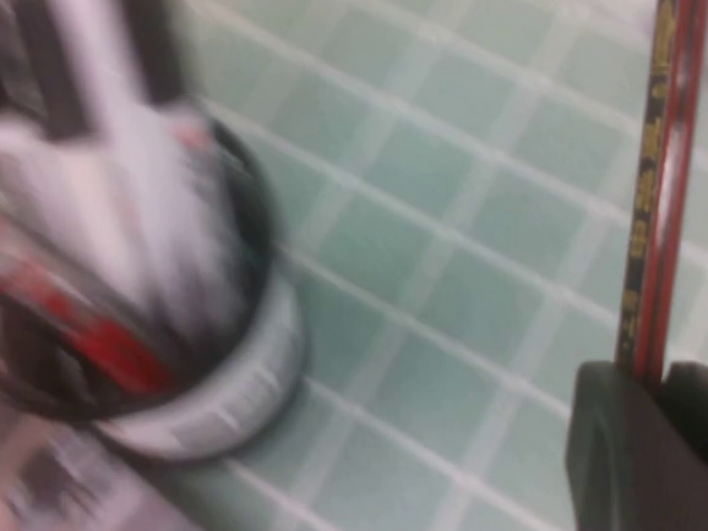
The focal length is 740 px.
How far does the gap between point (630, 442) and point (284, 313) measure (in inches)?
5.98

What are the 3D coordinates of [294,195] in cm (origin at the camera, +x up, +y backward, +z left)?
(3.2, -33.7, 2.7)

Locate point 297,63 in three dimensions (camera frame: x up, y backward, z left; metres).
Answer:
(0.100, -0.369, 0.028)

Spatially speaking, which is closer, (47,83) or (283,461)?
(47,83)

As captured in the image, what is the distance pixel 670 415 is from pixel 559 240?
0.226m

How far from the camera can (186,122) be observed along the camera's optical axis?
18.9 cm

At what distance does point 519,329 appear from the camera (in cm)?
30.2

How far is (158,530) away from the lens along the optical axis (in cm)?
25.8

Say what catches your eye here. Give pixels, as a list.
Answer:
- pen (658,174)

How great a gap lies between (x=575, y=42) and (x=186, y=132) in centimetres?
24.1

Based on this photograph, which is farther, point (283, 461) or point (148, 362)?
point (283, 461)

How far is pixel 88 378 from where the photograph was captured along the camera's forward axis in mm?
204

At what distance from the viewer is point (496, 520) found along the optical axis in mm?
269

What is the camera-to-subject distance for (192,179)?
0.635 feet

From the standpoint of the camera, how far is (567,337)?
0.299 metres

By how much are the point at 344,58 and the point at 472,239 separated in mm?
117

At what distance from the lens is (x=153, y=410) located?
205 millimetres
